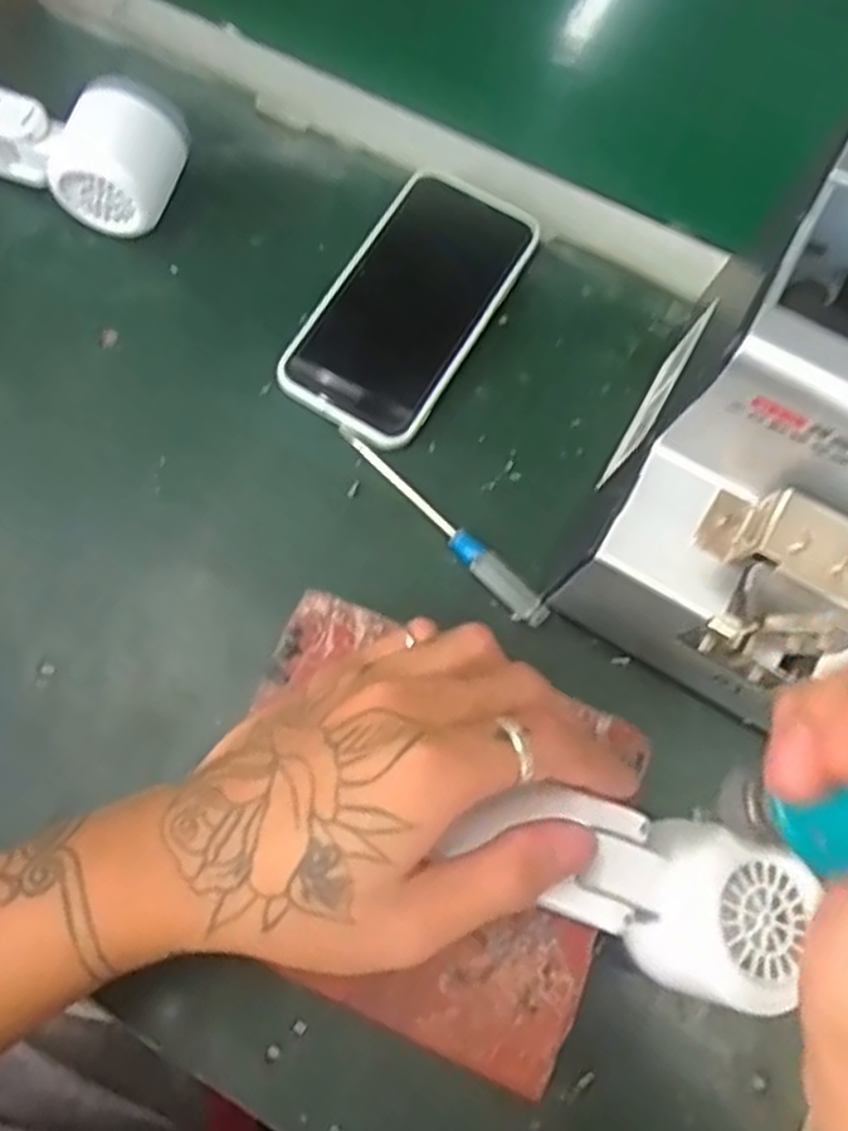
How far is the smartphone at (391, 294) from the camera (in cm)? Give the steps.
Edge pixels: (482, 193), (333, 423)
True size across the line of sight ≈ 13.7 cm
Size in the image = √((482 − 333)² + (423 − 193)²) = 274 px
Focal length ≈ 890 px
Distance from the camera = focal length × true size ÷ size in the image = 890 × 13.7 ÷ 274 = 44.5 cm
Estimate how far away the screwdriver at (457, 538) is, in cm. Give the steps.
Edge pixels: (343, 427), (540, 624)
True size across the line of sight ≈ 12.6 cm
Size in the image = √((540 − 343)² + (624 − 427)²) = 279 px
Distance from the camera = focal length × true size ÷ size in the image = 890 × 12.6 ÷ 279 = 40.2 cm
